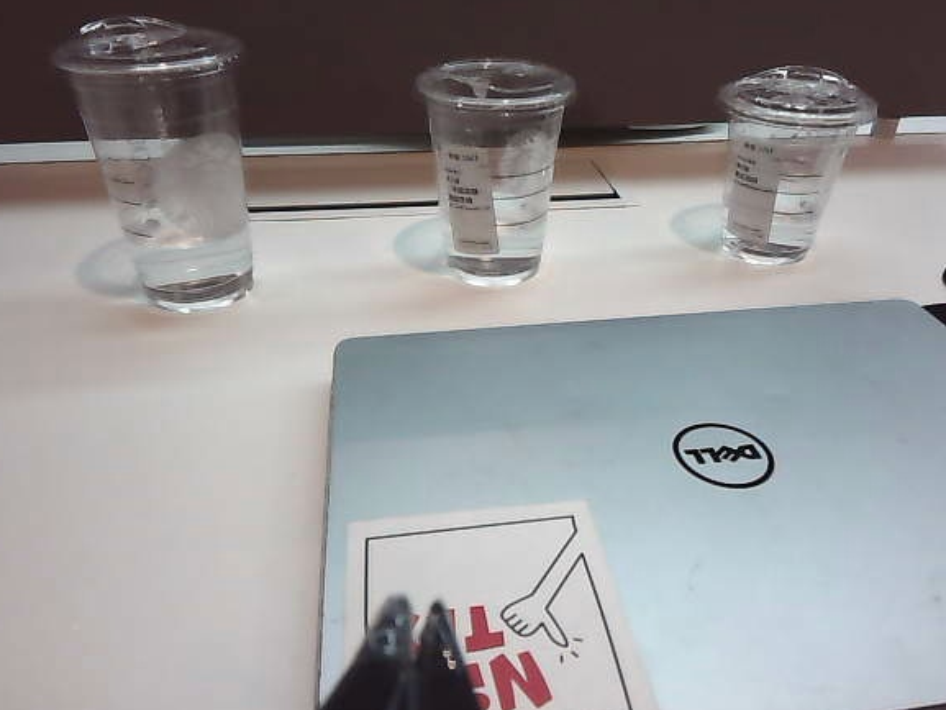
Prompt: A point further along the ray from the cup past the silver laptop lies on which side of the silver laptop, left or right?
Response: Right.

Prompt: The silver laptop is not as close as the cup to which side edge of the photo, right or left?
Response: Left.

